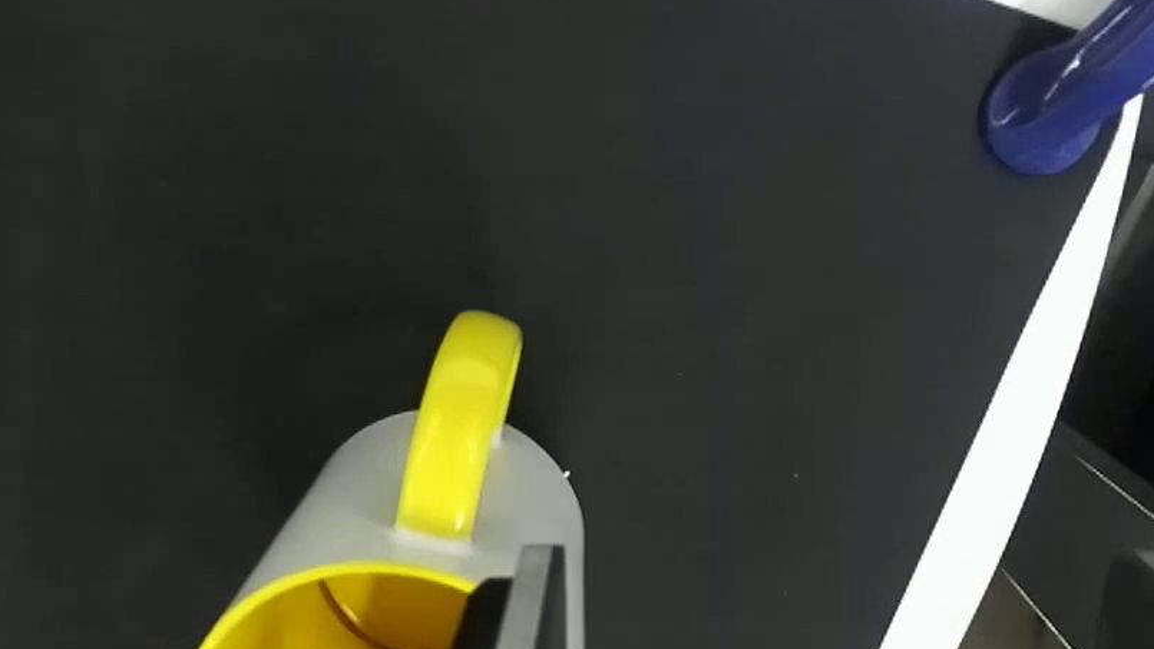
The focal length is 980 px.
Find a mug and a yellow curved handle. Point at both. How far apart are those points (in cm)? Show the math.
Mug: pixel (443, 492), depth ≈ 19.6 cm
Yellow curved handle: pixel (482, 344), depth ≈ 21.3 cm
Difference across the image ≈ 3.2 cm
Depth difference = 21.3 − 19.6 = 1.7 cm
Distance = √(difference across the image² + depth difference²) = √(3.2² + 1.7²) = 3.6 cm
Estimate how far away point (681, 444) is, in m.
0.29
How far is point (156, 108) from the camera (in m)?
0.24
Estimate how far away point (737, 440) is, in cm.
28.7
